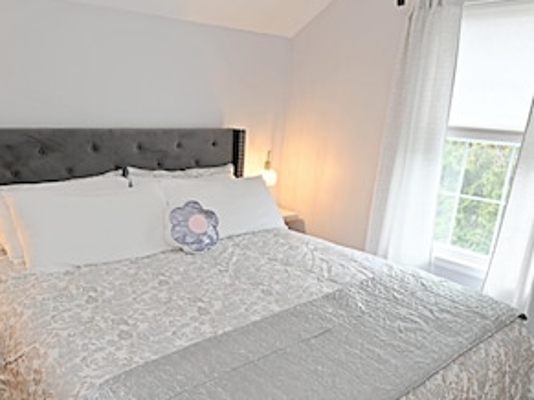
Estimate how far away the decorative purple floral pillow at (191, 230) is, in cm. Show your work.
Edge pixels: (194, 200), (194, 253)
True size ≈ 26.9 cm
Size in the image = 253 - 200 = 53 px
Focal length ≈ 480 px
Depth = focal length · true size / size in the image = 480 · 26.9 / 53 = 243.6 cm
